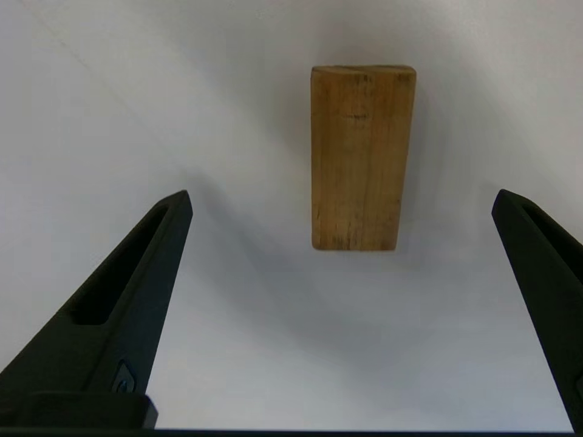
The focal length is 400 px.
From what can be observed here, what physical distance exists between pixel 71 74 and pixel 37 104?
2.1 cm

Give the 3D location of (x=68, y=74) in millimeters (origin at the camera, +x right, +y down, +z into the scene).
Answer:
(-90, -58, 150)

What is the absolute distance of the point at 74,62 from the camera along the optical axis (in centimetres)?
14.8

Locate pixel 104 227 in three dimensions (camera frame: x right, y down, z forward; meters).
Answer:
(-0.090, 0.004, 0.182)

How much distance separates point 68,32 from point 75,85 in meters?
0.02

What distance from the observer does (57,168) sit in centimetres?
16.7

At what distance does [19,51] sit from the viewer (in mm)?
144

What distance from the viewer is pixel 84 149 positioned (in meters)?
0.17

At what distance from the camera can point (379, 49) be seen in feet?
0.47

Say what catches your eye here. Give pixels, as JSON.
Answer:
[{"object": "rectangular block", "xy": [363, 158]}]

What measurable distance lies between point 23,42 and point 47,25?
0.48 inches

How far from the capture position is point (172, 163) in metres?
0.17

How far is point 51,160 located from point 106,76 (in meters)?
0.05

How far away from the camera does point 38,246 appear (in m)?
0.18

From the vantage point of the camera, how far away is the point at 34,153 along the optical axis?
0.534 ft

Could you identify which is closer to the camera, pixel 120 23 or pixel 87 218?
pixel 120 23
